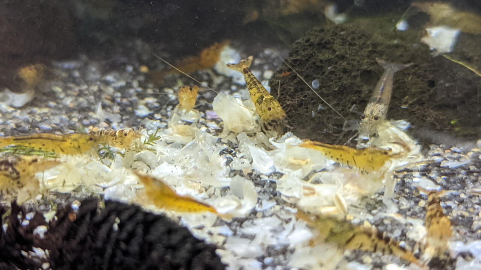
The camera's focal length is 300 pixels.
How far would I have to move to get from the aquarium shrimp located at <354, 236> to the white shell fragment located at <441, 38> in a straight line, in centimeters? 4.9 centimeters
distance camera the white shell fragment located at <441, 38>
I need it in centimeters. 6.7 centimeters
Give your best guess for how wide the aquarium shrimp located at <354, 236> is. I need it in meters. 0.004 meters
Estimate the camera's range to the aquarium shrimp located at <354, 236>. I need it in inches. 2.0 inches
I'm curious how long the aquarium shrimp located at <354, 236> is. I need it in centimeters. 2.3 centimeters
